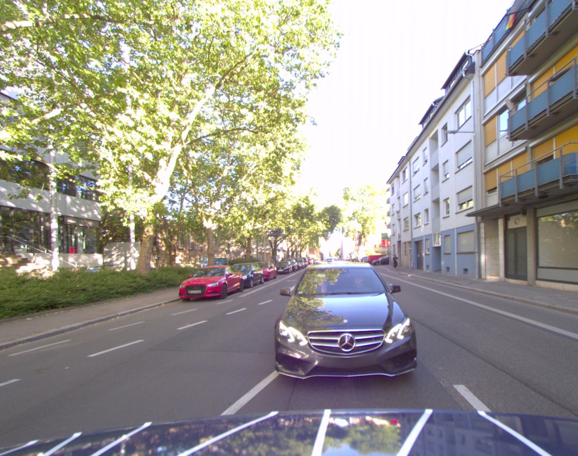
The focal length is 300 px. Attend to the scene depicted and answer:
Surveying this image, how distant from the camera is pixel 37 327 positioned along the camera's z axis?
345 inches

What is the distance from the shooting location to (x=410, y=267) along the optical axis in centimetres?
3269

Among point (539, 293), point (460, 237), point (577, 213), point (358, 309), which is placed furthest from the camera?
point (460, 237)

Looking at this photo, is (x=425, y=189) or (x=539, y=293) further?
(x=425, y=189)

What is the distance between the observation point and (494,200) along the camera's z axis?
14933mm

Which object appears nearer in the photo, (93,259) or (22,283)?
(22,283)

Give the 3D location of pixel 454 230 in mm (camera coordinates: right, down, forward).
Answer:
(11810, 223, 19830)

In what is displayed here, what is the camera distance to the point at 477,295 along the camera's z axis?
11.3 m

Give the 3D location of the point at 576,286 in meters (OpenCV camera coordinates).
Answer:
(10.27, 2.03, 9.23)

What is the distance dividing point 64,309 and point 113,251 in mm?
32670

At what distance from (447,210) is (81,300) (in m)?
22.4

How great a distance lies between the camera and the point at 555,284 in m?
10.3

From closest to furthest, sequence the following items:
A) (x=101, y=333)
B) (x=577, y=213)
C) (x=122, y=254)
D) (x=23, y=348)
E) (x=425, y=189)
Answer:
(x=23, y=348) → (x=101, y=333) → (x=577, y=213) → (x=425, y=189) → (x=122, y=254)

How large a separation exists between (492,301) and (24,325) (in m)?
14.6

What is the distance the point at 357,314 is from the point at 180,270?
18.0m

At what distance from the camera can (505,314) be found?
296 inches

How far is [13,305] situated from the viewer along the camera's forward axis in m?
9.35

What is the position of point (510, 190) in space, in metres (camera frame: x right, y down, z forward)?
(9.03, -1.53, 11.29)

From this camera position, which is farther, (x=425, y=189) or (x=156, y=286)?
(x=425, y=189)

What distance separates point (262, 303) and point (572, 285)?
11517mm

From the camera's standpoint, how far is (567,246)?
36.8 ft

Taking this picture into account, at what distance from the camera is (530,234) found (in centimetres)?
1177

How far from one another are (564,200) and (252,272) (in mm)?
15027
